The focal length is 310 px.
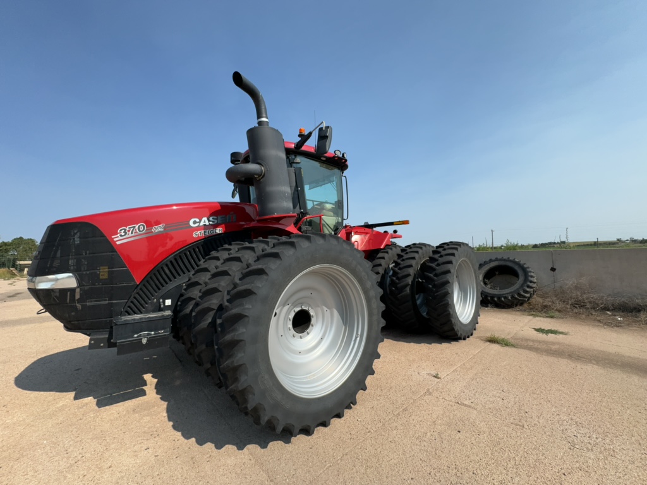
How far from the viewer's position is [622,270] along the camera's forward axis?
5402mm

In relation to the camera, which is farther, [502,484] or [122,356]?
[122,356]

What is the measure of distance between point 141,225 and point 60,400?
5.46 feet

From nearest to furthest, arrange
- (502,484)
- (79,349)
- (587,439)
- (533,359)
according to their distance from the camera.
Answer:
(502,484) → (587,439) → (533,359) → (79,349)

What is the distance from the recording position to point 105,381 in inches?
118

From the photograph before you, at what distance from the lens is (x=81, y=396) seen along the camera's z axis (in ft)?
8.81

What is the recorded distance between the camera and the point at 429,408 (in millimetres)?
2283

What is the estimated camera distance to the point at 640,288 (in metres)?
5.18

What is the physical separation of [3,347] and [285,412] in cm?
485

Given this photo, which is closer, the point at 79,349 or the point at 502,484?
the point at 502,484

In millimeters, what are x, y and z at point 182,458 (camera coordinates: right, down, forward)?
(-843, 1291, 1824)

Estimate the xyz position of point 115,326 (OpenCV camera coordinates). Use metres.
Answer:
(-1.43, 0.58, 2.10)

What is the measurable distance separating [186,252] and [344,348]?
1.63 meters

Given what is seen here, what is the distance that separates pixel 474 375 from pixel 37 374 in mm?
4416

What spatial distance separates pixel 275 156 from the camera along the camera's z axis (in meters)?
2.93

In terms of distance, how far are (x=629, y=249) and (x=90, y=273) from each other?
25.7 feet

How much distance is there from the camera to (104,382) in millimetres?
2971

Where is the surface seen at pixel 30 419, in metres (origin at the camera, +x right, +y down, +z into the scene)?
(-2.21, 1.34, 2.31)

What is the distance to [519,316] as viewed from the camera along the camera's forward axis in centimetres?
522

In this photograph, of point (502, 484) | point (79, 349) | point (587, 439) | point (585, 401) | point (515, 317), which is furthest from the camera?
point (515, 317)

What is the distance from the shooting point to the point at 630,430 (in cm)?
196

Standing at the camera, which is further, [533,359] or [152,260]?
[533,359]

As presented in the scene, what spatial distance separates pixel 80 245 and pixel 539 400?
12.2ft
